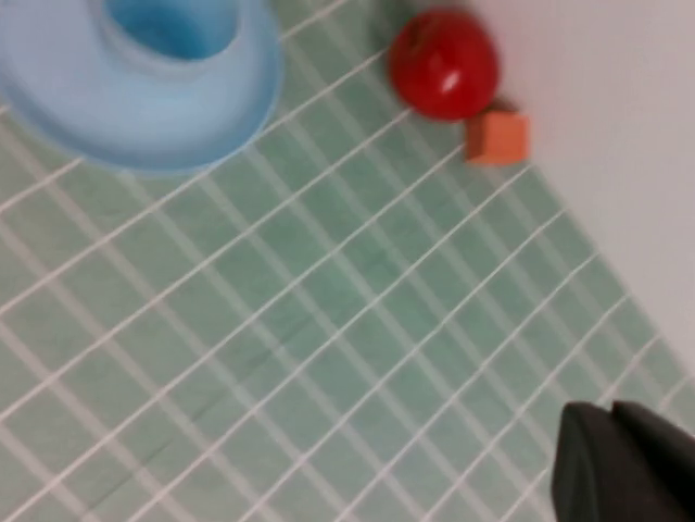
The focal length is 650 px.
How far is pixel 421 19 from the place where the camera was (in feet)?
1.620

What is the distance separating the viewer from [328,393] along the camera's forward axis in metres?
0.476

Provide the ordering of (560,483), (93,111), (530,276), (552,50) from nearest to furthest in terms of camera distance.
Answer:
(560,483), (93,111), (552,50), (530,276)

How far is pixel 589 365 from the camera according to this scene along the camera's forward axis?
585 mm

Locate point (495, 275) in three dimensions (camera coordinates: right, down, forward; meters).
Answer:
(0.132, 0.006, 0.555)

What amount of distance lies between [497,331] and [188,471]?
272 millimetres

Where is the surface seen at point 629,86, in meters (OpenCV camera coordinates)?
(0.206, -0.130, 0.471)

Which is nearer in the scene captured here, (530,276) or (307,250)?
(307,250)

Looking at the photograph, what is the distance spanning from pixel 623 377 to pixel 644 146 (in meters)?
0.219

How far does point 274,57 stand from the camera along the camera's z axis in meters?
0.472

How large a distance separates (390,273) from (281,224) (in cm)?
9.6

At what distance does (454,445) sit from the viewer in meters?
0.516

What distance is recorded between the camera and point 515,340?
21.83 inches

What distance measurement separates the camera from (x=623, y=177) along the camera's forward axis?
1.738 feet

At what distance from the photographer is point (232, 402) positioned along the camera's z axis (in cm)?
44.5

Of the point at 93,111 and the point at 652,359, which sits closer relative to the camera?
the point at 93,111

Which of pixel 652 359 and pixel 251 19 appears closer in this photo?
pixel 251 19

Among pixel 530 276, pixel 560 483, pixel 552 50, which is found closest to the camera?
pixel 560 483

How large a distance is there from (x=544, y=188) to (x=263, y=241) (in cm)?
27.1

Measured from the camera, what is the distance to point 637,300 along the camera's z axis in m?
0.617

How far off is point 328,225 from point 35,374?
221mm

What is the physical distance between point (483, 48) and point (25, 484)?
1.367 feet

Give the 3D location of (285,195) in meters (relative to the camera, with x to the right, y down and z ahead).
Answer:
(-0.040, -0.054, 0.482)
